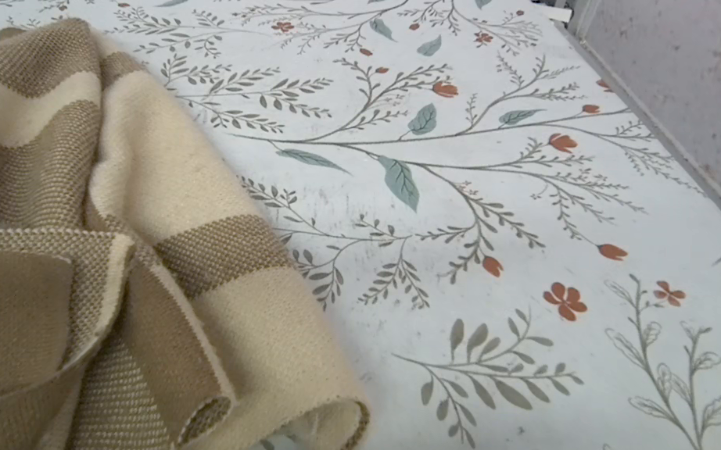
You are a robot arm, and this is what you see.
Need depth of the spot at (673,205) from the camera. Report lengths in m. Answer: About 0.276m from the camera.
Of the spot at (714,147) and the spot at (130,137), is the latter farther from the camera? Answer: no
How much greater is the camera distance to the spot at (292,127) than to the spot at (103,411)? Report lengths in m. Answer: Something like 0.132m.
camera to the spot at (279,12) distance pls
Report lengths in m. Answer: About 0.387m.
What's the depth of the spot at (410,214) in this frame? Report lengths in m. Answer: The depth is 0.257m.
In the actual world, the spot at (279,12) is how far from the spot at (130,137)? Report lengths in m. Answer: I'd say 0.184m.
